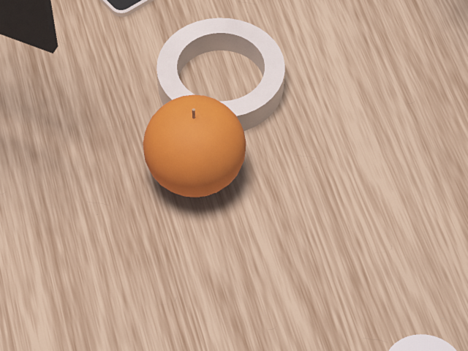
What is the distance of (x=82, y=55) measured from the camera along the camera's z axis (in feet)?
3.808

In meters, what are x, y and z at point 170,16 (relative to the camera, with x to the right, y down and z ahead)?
(-0.058, -0.145, 1.188)

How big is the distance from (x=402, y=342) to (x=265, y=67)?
0.918 feet

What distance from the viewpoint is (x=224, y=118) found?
40.68 inches

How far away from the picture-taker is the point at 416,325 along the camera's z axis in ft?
3.314

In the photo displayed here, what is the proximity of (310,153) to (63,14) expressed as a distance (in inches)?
10.57

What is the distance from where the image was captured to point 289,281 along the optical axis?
1.031m

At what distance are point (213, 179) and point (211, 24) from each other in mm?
182

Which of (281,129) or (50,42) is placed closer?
(50,42)

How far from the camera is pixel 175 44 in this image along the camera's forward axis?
113.8 cm

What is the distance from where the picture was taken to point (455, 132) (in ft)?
3.661

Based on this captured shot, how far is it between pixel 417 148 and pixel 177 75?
0.704 ft

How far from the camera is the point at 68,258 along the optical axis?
1.041m

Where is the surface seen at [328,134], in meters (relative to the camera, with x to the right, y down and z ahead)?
(0.081, -0.035, 1.113)

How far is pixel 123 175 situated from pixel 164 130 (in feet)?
0.262

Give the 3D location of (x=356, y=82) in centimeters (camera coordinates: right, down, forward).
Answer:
(10.8, -8.2, 114.6)

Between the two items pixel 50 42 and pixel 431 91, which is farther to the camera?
pixel 431 91

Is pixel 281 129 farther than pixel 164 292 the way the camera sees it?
Yes

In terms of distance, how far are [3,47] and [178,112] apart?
0.220m

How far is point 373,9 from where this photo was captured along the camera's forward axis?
119.5 centimetres

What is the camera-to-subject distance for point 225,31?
3.760 ft
